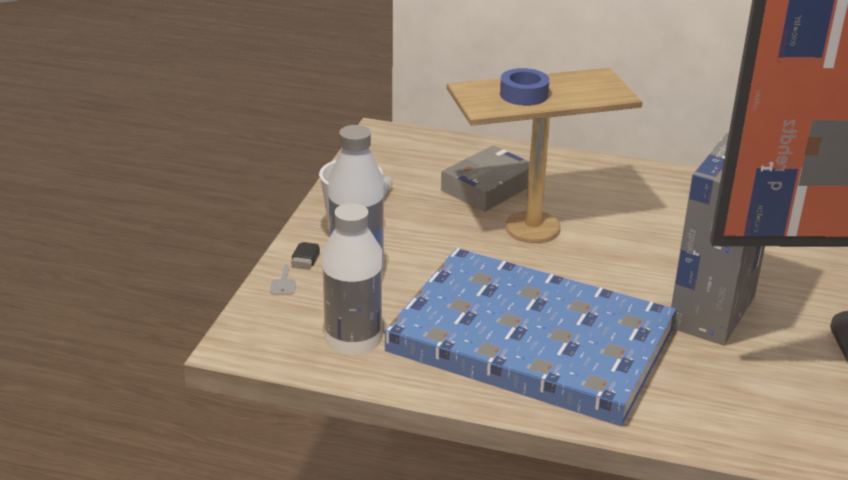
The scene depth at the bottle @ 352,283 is 107.9 cm.
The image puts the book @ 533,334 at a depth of 111.3 cm.
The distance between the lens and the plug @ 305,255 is 124.4 cm.
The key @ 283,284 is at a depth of 121.3 cm.
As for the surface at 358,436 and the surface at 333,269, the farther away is the surface at 358,436.
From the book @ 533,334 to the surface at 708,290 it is 17.1 cm.
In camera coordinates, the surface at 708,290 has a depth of 112.4 cm.
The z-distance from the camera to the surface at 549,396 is 106.4 cm.
